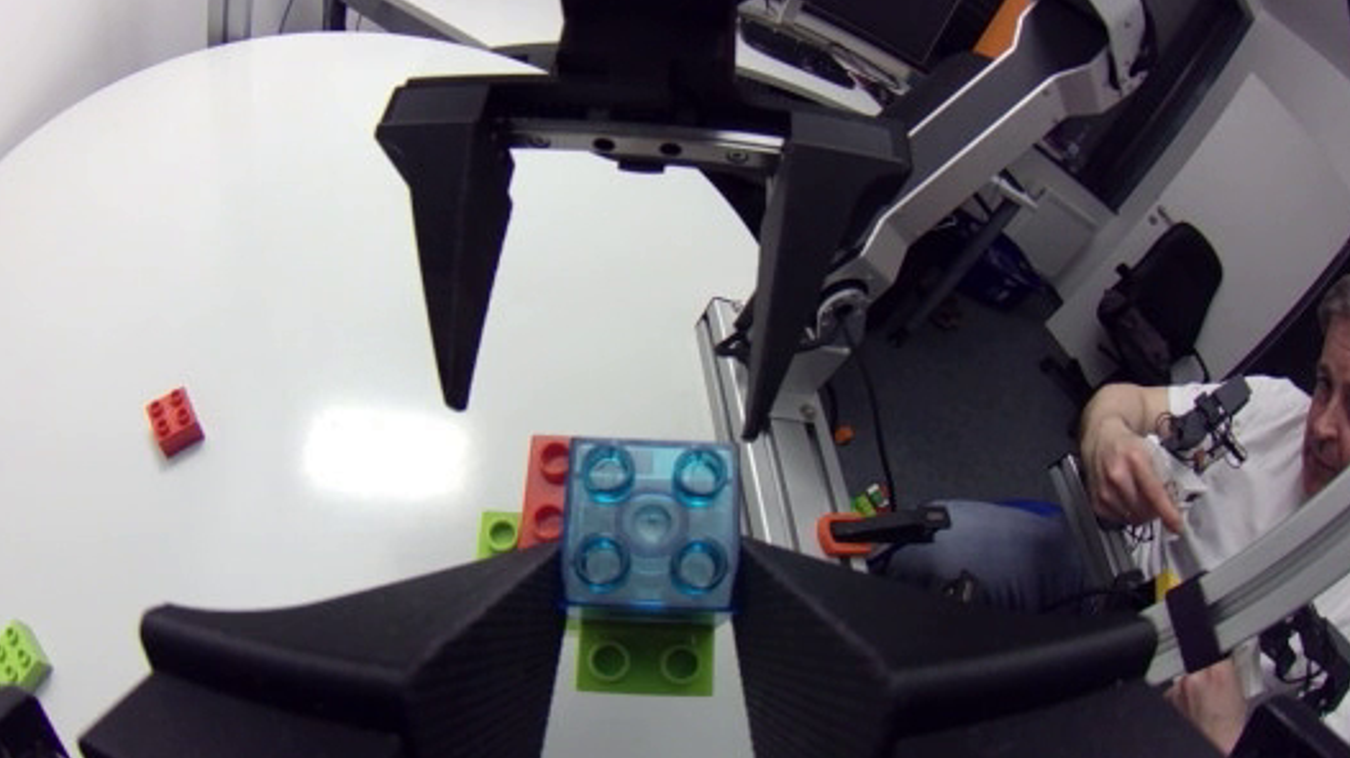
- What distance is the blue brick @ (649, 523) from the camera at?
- Roughly 4 in.
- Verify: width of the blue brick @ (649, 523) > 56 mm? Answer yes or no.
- No.
